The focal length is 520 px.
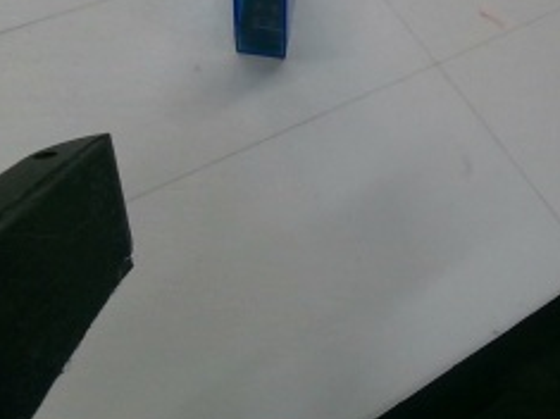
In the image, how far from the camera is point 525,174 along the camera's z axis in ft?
0.647

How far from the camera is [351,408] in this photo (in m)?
0.163

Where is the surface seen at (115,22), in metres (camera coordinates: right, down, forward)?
(-0.067, -0.078, 0.223)

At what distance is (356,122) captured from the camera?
206 mm

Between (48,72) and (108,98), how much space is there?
0.087 feet

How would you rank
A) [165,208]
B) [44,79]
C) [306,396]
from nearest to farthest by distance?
[306,396] < [165,208] < [44,79]

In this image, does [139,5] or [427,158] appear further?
[139,5]

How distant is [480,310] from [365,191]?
0.196 feet

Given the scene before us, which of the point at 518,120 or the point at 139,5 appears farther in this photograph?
the point at 139,5

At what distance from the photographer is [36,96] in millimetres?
208

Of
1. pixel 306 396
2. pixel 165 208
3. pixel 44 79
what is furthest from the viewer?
pixel 44 79

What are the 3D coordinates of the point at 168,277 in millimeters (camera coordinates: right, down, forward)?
(-37, 23, 180)

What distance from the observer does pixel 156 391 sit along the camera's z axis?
165 millimetres

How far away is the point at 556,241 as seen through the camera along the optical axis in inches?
7.32

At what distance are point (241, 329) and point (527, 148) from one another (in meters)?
0.134

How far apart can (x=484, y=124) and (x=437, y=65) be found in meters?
0.034

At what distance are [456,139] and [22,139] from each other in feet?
0.539

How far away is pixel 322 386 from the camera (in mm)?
166

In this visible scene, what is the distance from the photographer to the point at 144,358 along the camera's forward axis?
169 mm

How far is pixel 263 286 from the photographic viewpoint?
0.179m

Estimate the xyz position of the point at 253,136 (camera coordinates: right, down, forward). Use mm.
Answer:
(-9, -28, 202)

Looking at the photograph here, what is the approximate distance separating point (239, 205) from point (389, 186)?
5.7 centimetres
